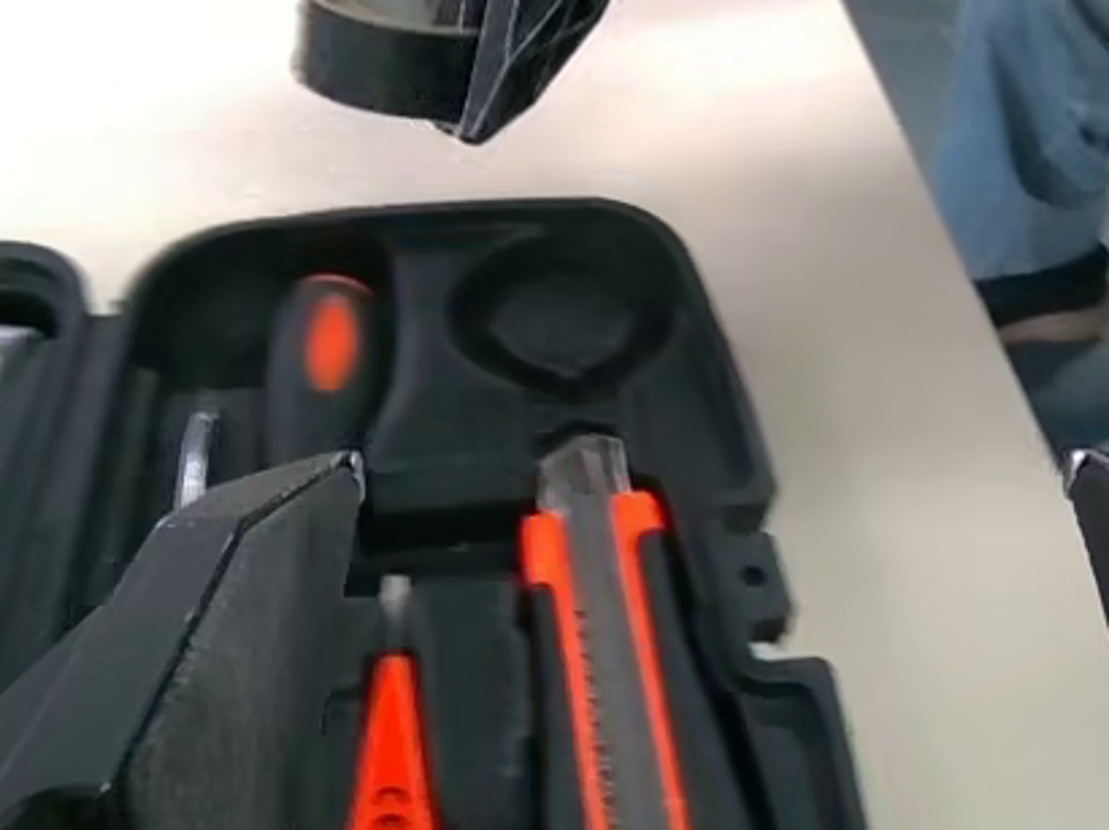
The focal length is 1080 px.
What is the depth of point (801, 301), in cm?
30.1
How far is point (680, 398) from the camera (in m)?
0.245
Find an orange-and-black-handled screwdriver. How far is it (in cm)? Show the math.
Position in the image: (328, 350)
Opposite edges: (268, 365), (381, 376)
Size in the image = √((381 - 268)² + (376 - 365)²) = 114 px
True size ≈ 2.6 cm
Depth = focal length × true size / size in the image = 1080 × 2.6 / 114 = 24.6 cm
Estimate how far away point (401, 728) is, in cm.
19.4
